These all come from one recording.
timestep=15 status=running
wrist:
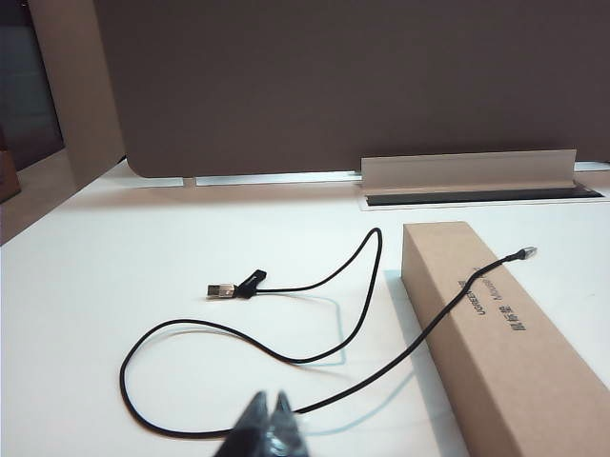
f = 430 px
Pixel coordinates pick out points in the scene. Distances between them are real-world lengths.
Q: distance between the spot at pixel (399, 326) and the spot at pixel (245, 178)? 504 millimeters
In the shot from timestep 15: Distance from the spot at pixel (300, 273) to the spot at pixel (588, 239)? 374 millimeters
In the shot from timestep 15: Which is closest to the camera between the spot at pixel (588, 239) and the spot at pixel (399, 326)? The spot at pixel (399, 326)
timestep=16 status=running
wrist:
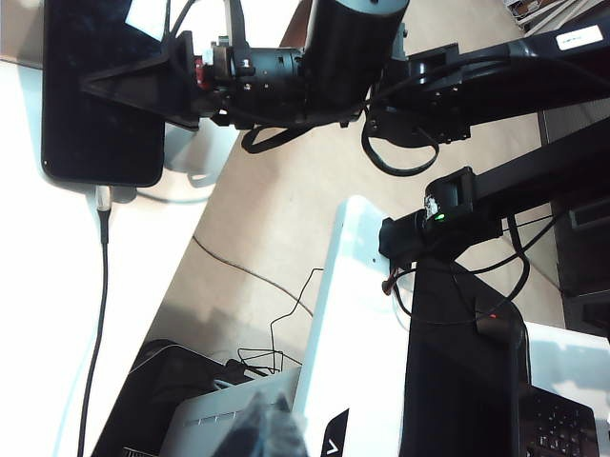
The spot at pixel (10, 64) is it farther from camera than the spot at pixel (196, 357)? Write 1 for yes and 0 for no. 0
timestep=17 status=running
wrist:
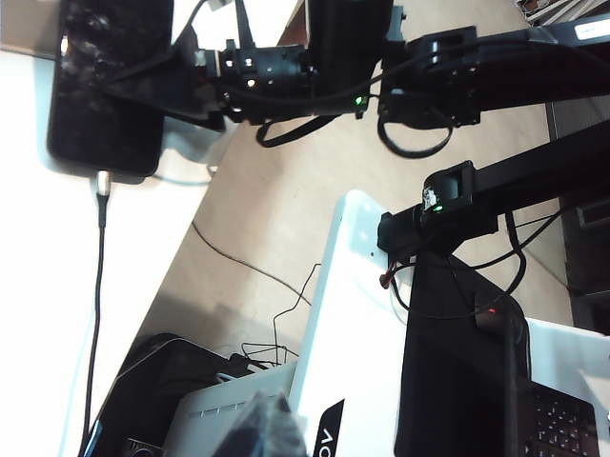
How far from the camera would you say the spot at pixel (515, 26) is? 3804 millimeters
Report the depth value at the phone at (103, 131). 334 millimeters
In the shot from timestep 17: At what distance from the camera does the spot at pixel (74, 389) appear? 291 millimeters
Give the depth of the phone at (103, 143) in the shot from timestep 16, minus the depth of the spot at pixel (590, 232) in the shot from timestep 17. -2662 millimeters
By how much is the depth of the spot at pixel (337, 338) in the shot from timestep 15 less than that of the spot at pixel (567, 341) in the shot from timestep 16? 344 millimeters
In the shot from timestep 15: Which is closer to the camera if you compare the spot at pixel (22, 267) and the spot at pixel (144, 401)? The spot at pixel (144, 401)
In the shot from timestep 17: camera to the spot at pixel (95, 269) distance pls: 323 millimeters
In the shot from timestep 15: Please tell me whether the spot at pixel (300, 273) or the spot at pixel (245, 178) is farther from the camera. The spot at pixel (245, 178)
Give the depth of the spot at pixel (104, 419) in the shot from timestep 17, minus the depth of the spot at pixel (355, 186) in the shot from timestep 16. -927 millimeters
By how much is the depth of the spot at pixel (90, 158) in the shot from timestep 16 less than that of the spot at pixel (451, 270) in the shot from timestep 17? 323 millimeters
